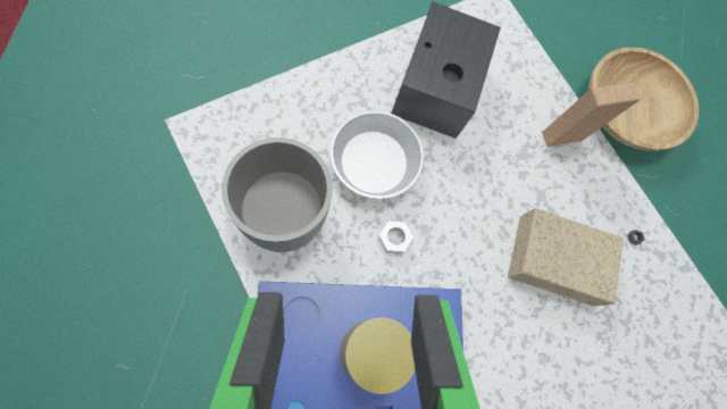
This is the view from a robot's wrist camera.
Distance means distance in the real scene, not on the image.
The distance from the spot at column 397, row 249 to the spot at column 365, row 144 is 80 millimeters.
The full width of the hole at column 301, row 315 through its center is 22 millimeters.
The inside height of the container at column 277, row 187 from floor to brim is 45 millimeters.
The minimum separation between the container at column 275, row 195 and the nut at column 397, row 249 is 37 millimeters.
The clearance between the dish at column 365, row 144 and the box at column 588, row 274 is 80 millimeters.
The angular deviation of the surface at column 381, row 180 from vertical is 90°.
